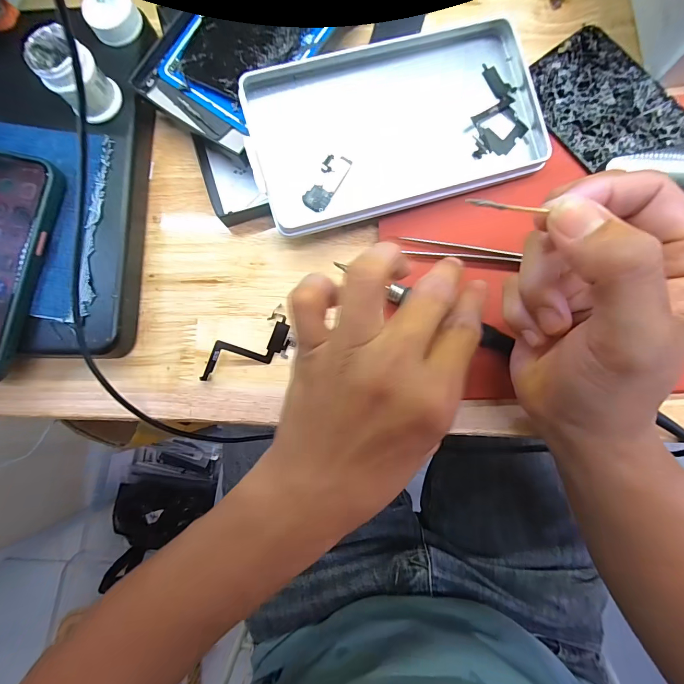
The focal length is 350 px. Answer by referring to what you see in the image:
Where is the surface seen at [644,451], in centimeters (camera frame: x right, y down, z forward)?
(13.6, 4.9, 15.6)

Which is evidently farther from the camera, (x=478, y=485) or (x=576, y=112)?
(x=478, y=485)

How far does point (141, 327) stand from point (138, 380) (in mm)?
37

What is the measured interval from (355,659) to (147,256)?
0.342 meters

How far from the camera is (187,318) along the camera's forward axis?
9.72 inches

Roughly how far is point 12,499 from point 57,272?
672 millimetres

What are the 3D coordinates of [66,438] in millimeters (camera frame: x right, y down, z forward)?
(-574, 200, 724)

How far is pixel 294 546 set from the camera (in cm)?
16.2

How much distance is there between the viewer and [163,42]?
0.244 meters

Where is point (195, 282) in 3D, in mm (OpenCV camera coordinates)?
(-105, -43, 249)

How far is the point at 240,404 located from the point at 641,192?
0.235 meters

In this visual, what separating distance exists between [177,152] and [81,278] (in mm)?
115

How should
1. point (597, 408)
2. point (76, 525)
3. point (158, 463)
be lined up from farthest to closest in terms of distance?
1. point (158, 463)
2. point (76, 525)
3. point (597, 408)

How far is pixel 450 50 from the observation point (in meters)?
0.234

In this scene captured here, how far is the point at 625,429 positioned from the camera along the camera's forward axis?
0.147 metres

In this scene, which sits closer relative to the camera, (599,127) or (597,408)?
(597,408)

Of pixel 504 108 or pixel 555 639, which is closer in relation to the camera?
pixel 504 108

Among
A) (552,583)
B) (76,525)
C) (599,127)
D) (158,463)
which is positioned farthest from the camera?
(158,463)

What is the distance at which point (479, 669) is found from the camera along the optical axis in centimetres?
24.9

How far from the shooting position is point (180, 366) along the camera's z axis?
24.5cm

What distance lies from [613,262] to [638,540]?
15.6cm

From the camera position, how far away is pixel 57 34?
0.208 metres

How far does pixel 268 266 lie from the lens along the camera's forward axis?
249mm
